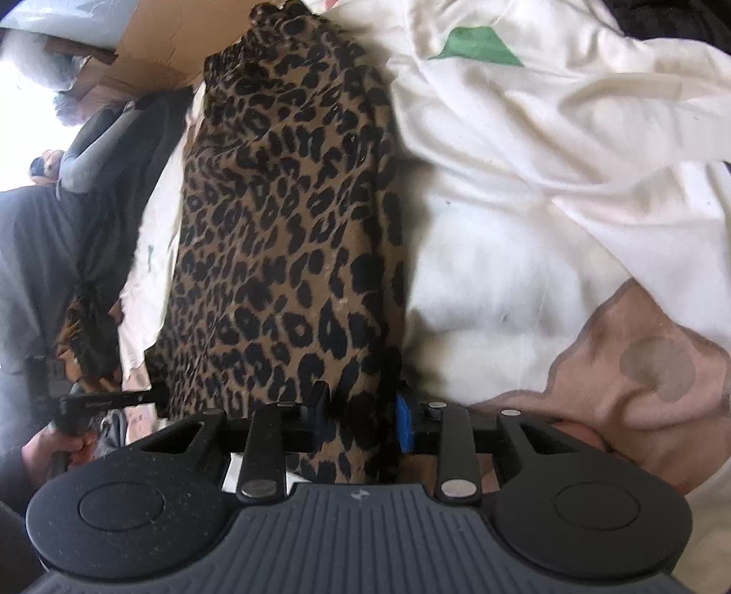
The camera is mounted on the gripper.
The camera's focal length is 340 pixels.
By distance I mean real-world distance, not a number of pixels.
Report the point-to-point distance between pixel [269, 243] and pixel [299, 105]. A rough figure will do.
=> roughly 11 centimeters
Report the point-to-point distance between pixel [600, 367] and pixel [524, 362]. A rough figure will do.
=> roughly 3 centimeters
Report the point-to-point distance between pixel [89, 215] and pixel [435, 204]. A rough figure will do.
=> roughly 81 centimeters
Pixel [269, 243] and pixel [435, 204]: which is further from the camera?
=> pixel [269, 243]
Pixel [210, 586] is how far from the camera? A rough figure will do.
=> roughly 3 centimeters
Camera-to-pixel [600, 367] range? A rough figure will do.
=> roughly 10 centimeters
